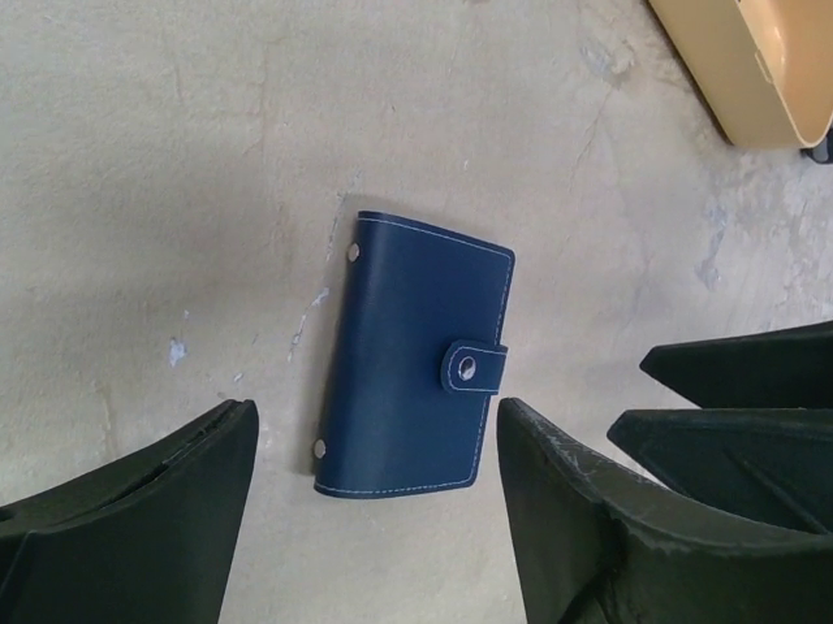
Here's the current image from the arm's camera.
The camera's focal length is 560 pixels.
- Find the left/right offset of the tan tray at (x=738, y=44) relative to the tips of the gripper. Roughly is fine.
- Right by 7 inches
- Tell me how far the end effector's fingertips are from the card holder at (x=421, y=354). Roughly is fine.
- 3 inches
- Along the gripper's forward direction, how far do the fingertips have left to the tan tray? Roughly is fine.
- 8 inches
